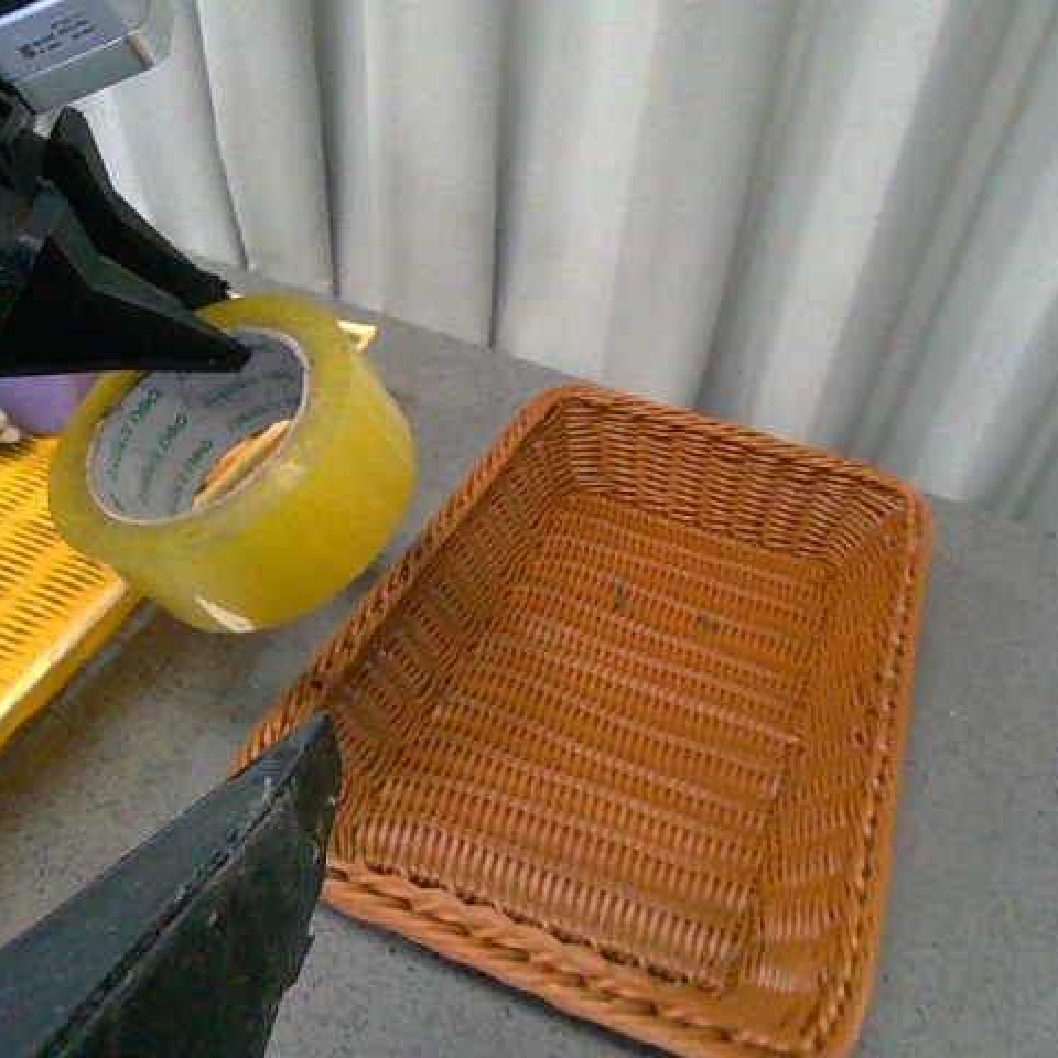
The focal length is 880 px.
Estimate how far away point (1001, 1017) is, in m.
0.356
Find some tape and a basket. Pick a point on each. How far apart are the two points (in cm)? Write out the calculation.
Tape: pixel (245, 560), depth ≈ 27.0 cm
Basket: pixel (618, 699), depth ≈ 43.8 cm
Difference in the image plane ≈ 13.6 cm
Depth difference = 43.8 − 27.0 = 16.8 cm
Straight-line distance = √(difference in the image plane² + depth difference²) = √(13.6² + 16.8²) = 21.6 cm
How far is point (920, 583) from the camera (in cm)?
45.4
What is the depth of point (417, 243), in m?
0.666
